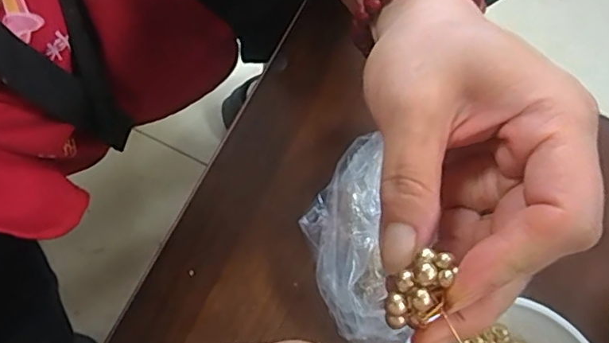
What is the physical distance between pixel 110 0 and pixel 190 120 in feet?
1.415

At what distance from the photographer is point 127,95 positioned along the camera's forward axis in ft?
1.561

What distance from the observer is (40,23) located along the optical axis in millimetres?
387

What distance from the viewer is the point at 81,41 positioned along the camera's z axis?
0.422 metres

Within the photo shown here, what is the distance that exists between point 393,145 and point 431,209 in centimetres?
2.6

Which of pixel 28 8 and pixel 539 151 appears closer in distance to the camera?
pixel 539 151

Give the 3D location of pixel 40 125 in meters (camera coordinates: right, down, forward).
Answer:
(-0.201, -0.036, 0.422)

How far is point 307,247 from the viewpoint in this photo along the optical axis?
339 mm

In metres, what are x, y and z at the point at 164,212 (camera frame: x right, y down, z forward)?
(-0.203, 0.057, 0.806)

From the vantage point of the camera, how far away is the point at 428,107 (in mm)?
196

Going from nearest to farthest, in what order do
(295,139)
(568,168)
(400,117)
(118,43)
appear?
(568,168) → (400,117) → (295,139) → (118,43)

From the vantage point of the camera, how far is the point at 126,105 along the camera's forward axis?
0.488m

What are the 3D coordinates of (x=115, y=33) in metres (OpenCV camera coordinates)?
(-0.144, -0.106, 0.421)

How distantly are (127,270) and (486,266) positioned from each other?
0.685 meters

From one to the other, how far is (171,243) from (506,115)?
213 millimetres

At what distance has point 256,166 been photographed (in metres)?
0.348

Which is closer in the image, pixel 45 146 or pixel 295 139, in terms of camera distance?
pixel 295 139

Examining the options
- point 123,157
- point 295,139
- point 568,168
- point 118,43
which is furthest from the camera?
point 123,157

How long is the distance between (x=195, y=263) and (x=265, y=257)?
1.64 inches

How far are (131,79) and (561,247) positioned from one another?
0.378m

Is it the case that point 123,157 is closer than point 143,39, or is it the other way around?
point 143,39

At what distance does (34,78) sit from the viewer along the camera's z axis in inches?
15.11

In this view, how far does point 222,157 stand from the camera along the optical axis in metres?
0.346
